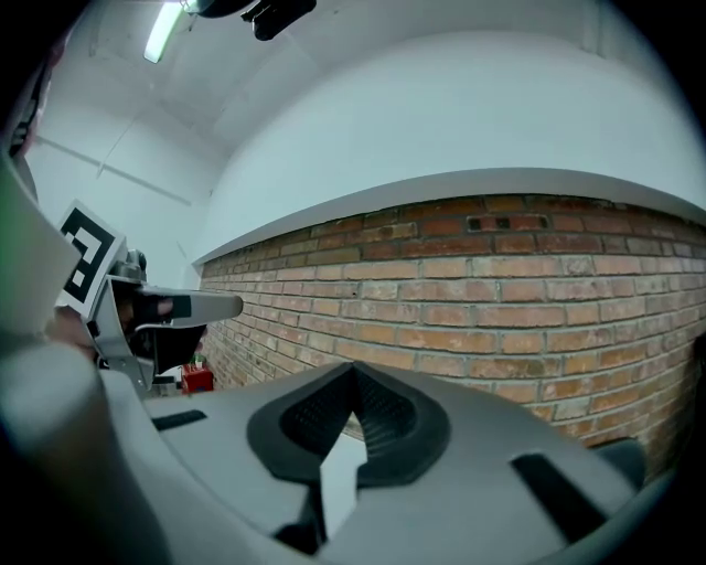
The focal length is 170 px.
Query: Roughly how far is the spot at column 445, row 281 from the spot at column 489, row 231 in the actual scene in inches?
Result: 6.9
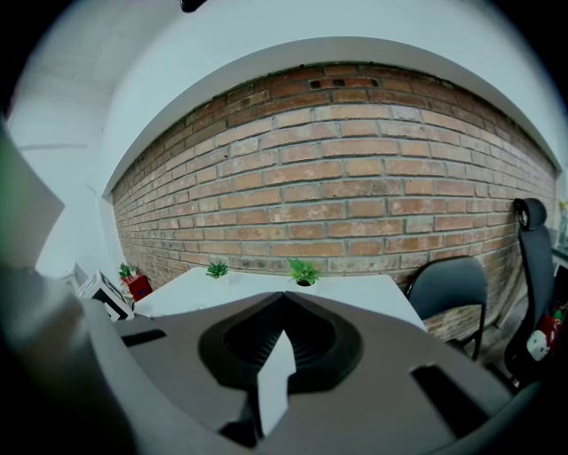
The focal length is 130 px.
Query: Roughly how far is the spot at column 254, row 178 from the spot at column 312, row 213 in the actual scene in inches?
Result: 8.5
